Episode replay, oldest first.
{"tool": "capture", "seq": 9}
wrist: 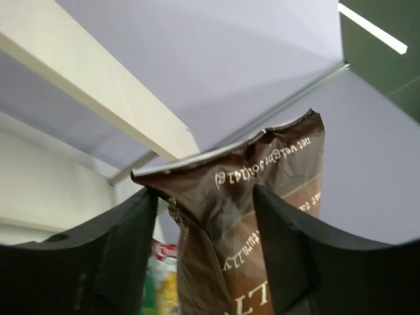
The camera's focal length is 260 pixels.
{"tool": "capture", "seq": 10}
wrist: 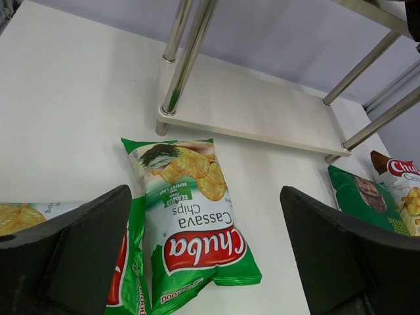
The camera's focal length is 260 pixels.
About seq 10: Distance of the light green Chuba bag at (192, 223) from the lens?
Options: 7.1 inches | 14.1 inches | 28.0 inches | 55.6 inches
14.1 inches

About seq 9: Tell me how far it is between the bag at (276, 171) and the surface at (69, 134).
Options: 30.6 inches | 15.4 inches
30.6 inches

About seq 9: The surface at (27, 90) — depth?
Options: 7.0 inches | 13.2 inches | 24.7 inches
24.7 inches

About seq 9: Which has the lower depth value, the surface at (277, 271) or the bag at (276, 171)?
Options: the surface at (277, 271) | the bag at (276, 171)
the surface at (277, 271)

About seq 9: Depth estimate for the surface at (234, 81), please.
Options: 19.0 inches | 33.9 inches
33.9 inches

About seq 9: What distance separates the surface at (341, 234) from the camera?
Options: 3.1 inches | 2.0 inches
3.1 inches

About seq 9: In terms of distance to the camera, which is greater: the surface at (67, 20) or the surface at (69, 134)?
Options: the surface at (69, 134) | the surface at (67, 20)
the surface at (69, 134)

